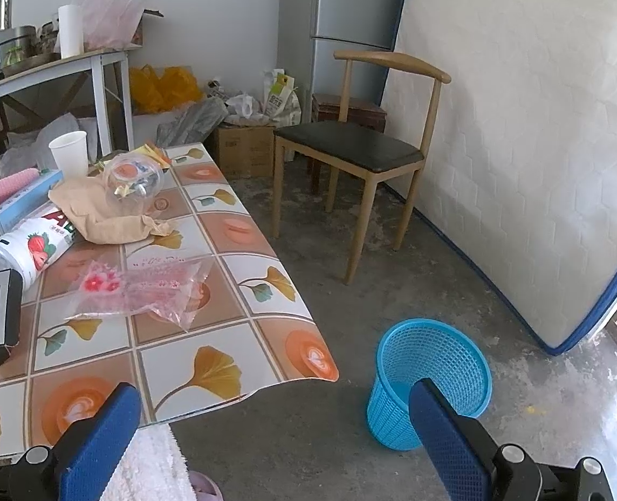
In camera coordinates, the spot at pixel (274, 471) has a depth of 0.556 metres.
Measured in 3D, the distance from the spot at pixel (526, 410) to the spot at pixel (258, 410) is 0.755 metres.
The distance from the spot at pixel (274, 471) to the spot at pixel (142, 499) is 0.474 metres.
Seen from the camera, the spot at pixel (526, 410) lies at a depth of 0.722 metres.
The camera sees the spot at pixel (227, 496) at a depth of 0.493 metres.
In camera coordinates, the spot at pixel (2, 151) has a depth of 1.015 metres.
